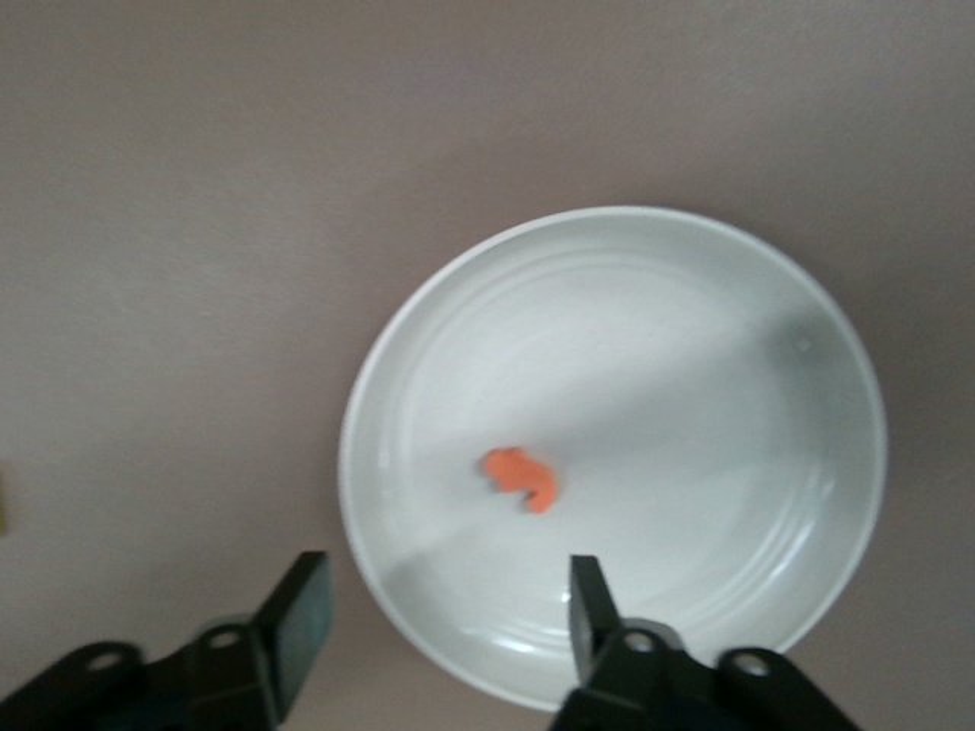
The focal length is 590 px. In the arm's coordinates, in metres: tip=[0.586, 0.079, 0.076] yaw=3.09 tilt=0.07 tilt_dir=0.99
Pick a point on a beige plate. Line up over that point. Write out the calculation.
Beige plate: pixel (733, 305)
Where the gripper would land: (469, 482)
Error right in the image ≈ 0.098 m
Error up in the image ≈ 0.072 m
Image right, in the arm's axes = (cos(yaw), sin(yaw)) = (cos(3.09), sin(3.09)) = (-0.999, 0.052)
Image up, in the arm's axes = (-sin(yaw), cos(yaw)) = (-0.052, -0.999)
Move = error right × image right + error up × image up = 0.098 × (-0.999, 0.052) + 0.072 × (-0.052, -0.999) = (-0.102, -0.067) m
Target = tip + move = (0.586, 0.079) + (-0.102, -0.067) = (0.484, 0.012) m
Length of the move = √((-0.102)² + (-0.067)²) = 0.122 m
Lined up to begin with (within 0.02 m)? 0.122 ≥ 0.02, so no
